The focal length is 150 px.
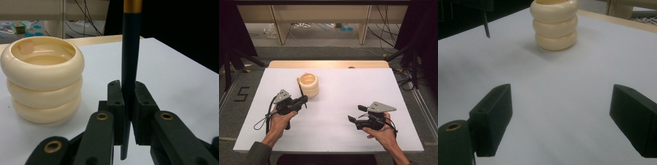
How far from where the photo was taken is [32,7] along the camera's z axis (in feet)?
4.474

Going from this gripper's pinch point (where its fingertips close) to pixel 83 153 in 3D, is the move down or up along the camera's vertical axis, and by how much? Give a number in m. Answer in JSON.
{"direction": "down", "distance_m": 0.017}

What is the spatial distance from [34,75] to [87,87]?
0.146 m

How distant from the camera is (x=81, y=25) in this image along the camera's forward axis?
2.318 meters

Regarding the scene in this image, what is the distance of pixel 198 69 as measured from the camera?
1.566ft

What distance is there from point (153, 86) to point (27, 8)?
1.473m

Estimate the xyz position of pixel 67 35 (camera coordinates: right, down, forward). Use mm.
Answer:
(-560, -616, 1989)

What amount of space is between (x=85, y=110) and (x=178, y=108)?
0.195 metres

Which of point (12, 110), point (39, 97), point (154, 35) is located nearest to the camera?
point (39, 97)

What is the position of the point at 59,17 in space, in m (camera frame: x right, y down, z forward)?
(-0.517, -0.666, 1.534)

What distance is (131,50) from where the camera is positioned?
0.077 m

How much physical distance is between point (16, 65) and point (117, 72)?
24.0 centimetres

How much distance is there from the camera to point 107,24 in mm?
1474

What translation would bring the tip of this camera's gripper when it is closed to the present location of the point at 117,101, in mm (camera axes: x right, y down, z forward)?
(-8, 3, -33)

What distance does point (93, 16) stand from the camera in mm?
1703

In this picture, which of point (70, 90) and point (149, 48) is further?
point (149, 48)

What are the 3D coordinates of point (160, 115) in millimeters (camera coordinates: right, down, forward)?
(24, 16, 70)

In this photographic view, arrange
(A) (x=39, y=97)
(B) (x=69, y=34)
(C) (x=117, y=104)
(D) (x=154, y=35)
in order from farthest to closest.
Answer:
(B) (x=69, y=34) → (D) (x=154, y=35) → (A) (x=39, y=97) → (C) (x=117, y=104)

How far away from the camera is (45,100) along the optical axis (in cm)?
18.6

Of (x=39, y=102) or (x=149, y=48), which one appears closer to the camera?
(x=39, y=102)

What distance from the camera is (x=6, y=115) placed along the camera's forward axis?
22.0 cm

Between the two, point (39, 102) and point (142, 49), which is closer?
point (39, 102)

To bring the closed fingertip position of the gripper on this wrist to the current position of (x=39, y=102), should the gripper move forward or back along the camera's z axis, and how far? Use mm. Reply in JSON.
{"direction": "forward", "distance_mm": 74}

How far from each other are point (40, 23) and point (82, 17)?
37.06 inches

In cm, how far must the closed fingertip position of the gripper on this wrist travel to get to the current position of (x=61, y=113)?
13.6

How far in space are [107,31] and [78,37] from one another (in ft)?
2.154

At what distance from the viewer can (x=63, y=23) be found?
158.4 cm
